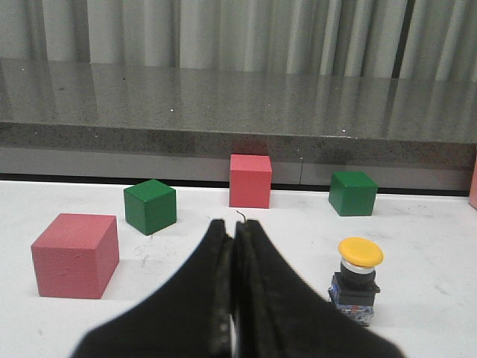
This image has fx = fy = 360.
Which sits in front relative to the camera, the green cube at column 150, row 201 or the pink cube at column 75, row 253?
the pink cube

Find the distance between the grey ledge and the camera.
23.3 inches

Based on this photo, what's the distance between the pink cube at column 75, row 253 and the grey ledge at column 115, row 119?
11.9 inches

